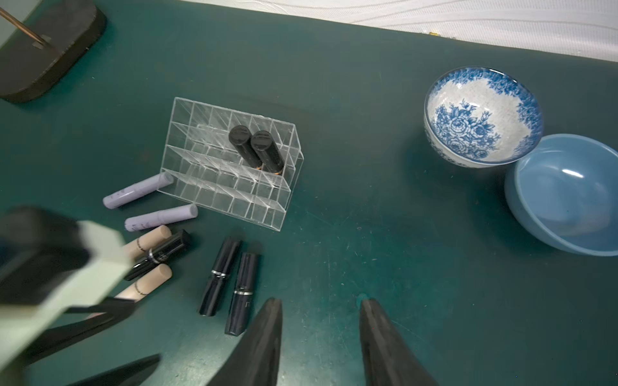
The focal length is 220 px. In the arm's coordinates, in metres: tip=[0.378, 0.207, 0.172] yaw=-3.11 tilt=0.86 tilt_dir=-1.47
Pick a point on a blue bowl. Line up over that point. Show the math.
Blue bowl: pixel (568, 194)
Spot straight below the gripper: (327, 295)
Gap right in the image ≈ 0.280 m
Gap up in the image ≈ 0.103 m
Image right, in the arm's axes = (cos(yaw), sin(yaw)) = (cos(-3.11), sin(-3.11)) = (-1.000, -0.032)
Image up, in the arm's axes = (-sin(yaw), cos(yaw)) = (0.032, -1.000)
Move = gap right * image right + gap up * image up = 0.280 * (-1.000, -0.032) + 0.103 * (0.032, -1.000) = (-0.277, -0.112) m
Target = tip + move = (0.378, 0.207) + (-0.277, -0.112) = (0.101, 0.095) m
Distance to move = sqrt((-0.277)^2 + (-0.112)^2) = 0.299 m
Lined up before moving (within 0.02 m)? 0.299 >= 0.02, so no
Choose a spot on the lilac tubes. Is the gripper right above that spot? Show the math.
Lilac tubes: pixel (138, 190)
Spot straight below the gripper: (327, 295)
Gap right in the image ≈ -0.245 m
Gap up in the image ≈ 0.113 m
Image right, in the arm's axes = (cos(yaw), sin(yaw)) = (cos(-3.11), sin(-3.11)) = (-1.000, -0.032)
Image up, in the arm's axes = (-sin(yaw), cos(yaw)) = (0.032, -1.000)
Move = gap right * image right + gap up * image up = -0.245 * (-1.000, -0.032) + 0.113 * (0.032, -1.000) = (0.249, -0.105) m
Target = tip + move = (0.378, 0.207) + (0.249, -0.105) = (0.627, 0.102) m
Distance to move = sqrt(0.249^2 + (-0.105)^2) = 0.270 m
Lined up (within 0.02 m)? 0.270 >= 0.02, so no
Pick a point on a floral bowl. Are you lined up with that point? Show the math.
Floral bowl: pixel (481, 116)
Spot straight below the gripper: (327, 295)
Gap right in the image ≈ 0.198 m
Gap up in the image ≈ 0.195 m
Image right, in the arm's axes = (cos(yaw), sin(yaw)) = (cos(-3.11), sin(-3.11)) = (-1.000, -0.032)
Image up, in the arm's axes = (-sin(yaw), cos(yaw)) = (0.032, -1.000)
Move = gap right * image right + gap up * image up = 0.198 * (-1.000, -0.032) + 0.195 * (0.032, -1.000) = (-0.192, -0.201) m
Target = tip + move = (0.378, 0.207) + (-0.192, -0.201) = (0.186, 0.006) m
Distance to move = sqrt((-0.192)^2 + (-0.201)^2) = 0.278 m
Lined up (within 0.02 m)? 0.278 >= 0.02, so no
